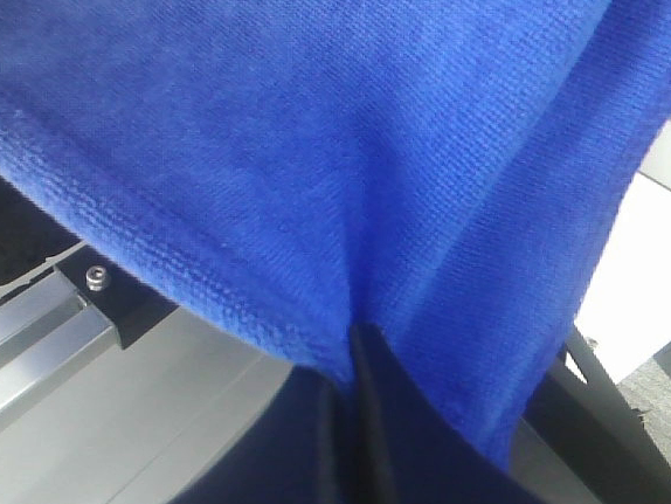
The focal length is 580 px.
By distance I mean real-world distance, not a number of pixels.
Based on this photo, what's the distance between the spot at (34, 340) and the spot at (526, 446)?
Answer:
Estimated: 215 mm.
In this picture, how far from the camera is the spot at (526, 446)?
Answer:
Approximately 254 mm.
At what distance from the camera does the spot at (560, 130) appear?
Answer:
138 mm, roughly.
How far into the scene is the spot at (623, 85), counting from the camera?
Answer:
136 mm or so.
